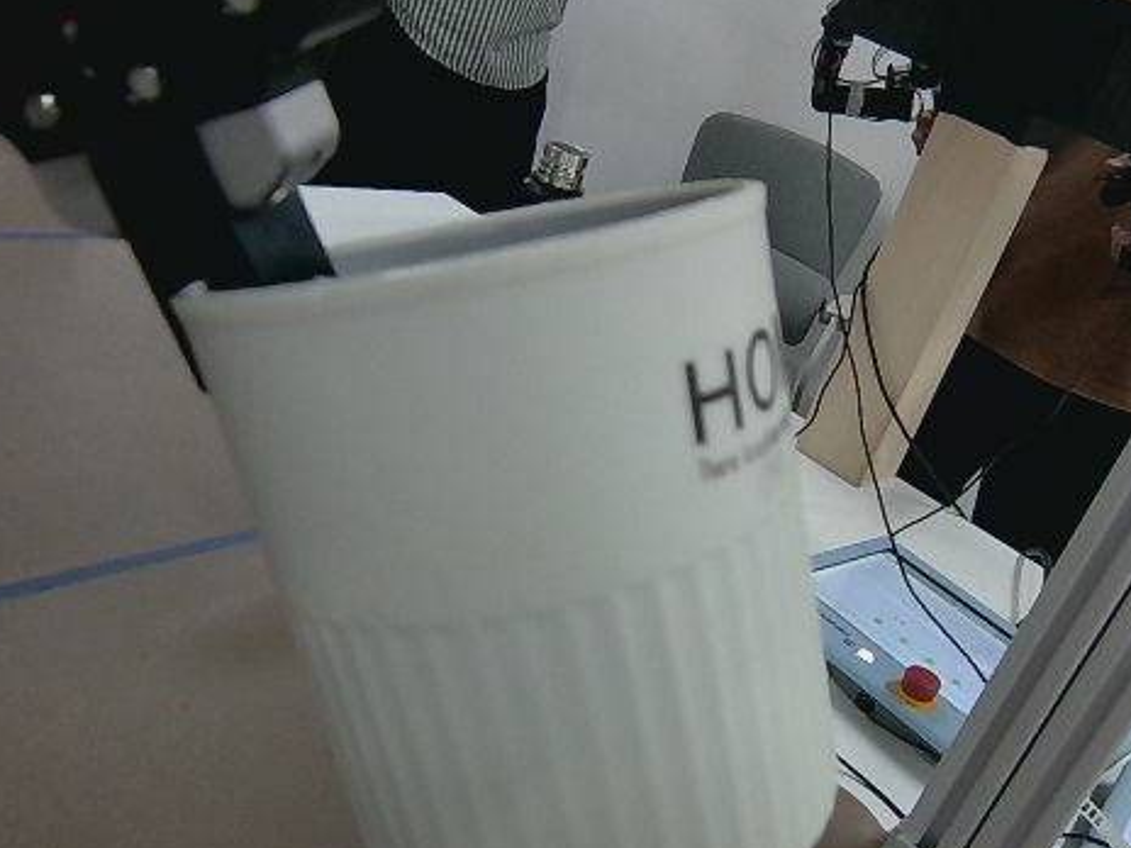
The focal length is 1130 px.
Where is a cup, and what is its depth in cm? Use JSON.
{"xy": [510, 437], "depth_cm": 14.3}
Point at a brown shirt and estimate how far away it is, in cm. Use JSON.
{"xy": [1073, 320], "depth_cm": 144.6}
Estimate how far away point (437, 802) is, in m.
0.166
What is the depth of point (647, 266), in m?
0.143
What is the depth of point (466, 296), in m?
0.136
